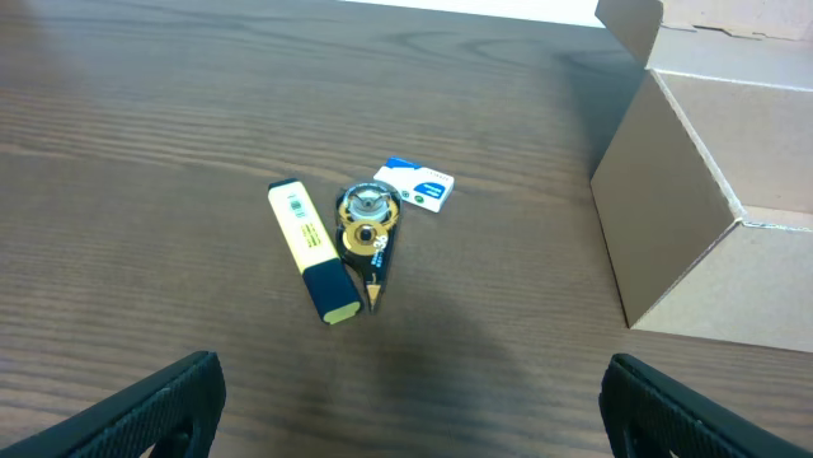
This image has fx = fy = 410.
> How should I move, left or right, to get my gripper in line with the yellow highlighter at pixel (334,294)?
Left
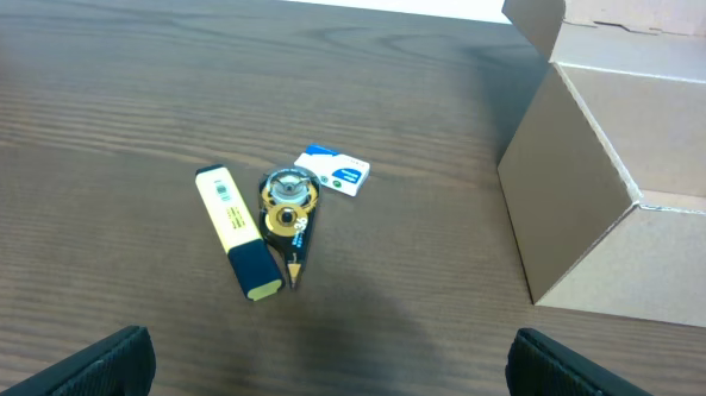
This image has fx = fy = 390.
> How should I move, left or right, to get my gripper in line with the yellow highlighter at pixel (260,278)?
Left
